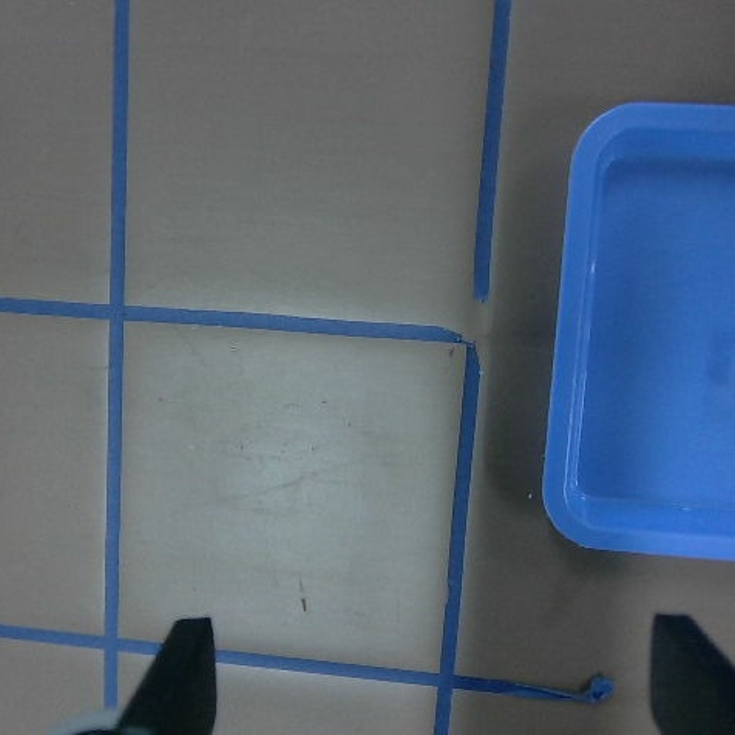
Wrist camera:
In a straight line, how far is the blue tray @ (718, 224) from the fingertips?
~370 mm
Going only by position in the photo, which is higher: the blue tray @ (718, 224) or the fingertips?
the blue tray @ (718, 224)
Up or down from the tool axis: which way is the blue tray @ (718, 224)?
up
